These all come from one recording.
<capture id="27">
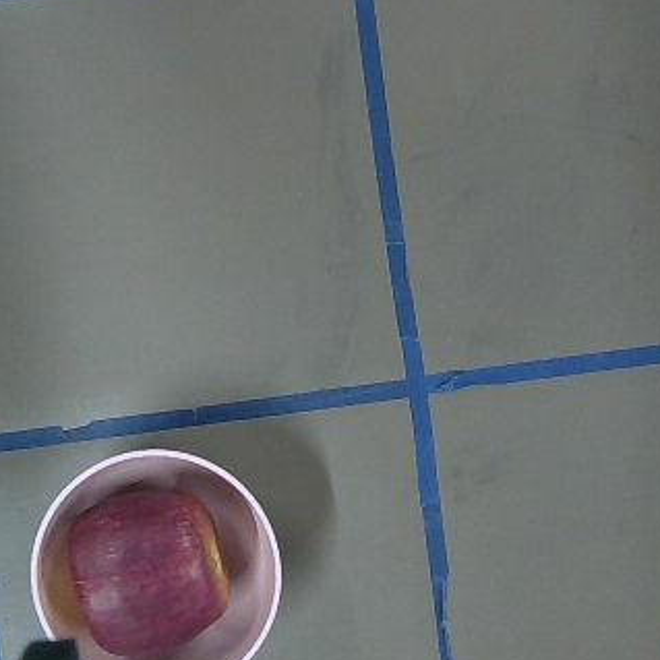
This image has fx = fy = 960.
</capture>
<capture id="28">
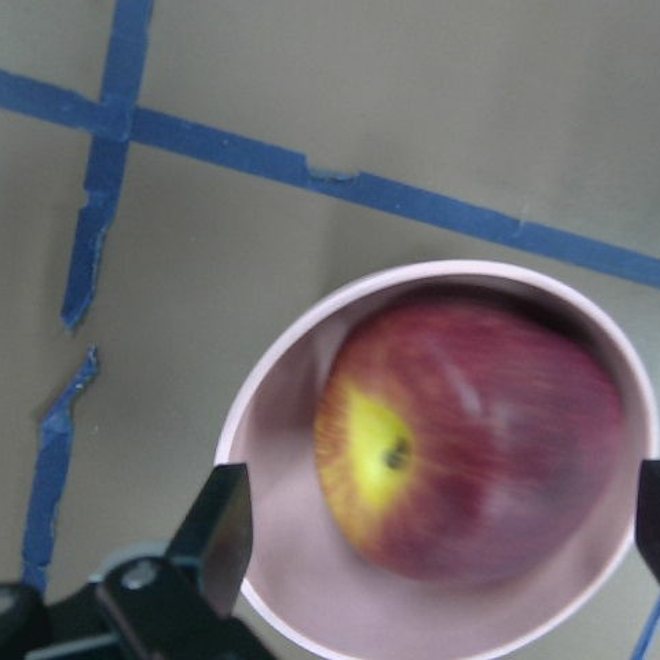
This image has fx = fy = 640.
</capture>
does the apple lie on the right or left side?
right
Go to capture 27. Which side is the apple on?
left
